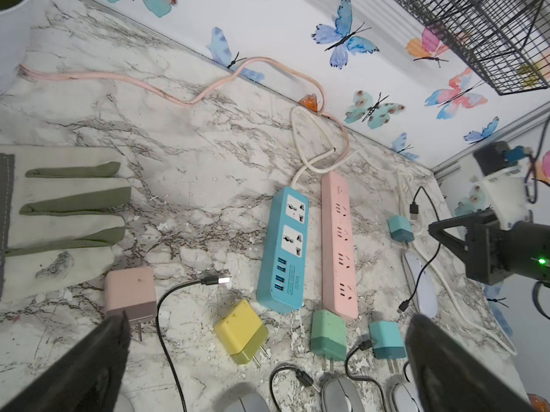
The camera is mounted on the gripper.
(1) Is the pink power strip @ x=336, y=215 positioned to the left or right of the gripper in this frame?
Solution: Looks like right.
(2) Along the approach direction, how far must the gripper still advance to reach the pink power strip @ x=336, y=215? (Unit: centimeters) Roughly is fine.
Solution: 32 centimetres ahead.
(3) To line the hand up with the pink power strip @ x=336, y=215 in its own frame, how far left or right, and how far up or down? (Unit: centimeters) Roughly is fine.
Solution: Shift 12 centimetres right and 19 centimetres down.
